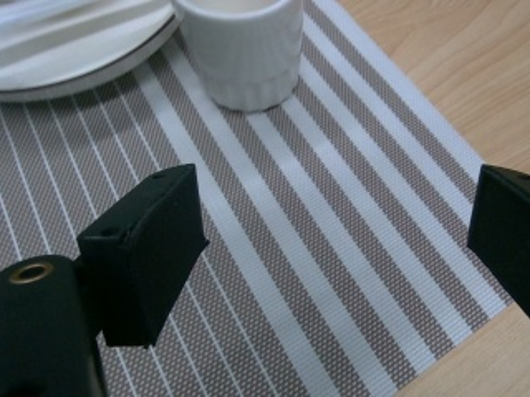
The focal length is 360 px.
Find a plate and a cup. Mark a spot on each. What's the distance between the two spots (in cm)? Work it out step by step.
Plate: at (37, 62), depth ~ 21.7 cm
Cup: at (242, 33), depth ~ 16.1 cm
Difference in the image plane ~ 13.7 cm
Depth difference = 21.7 - 16.1 = 5.6 cm
Straight-line distance = sqrt(difference in the image plane**2 + depth difference**2) = sqrt(13.7**2 + 5.6**2) = 14.8 cm
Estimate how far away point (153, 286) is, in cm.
7.5
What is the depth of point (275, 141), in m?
0.207
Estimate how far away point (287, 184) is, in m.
0.196
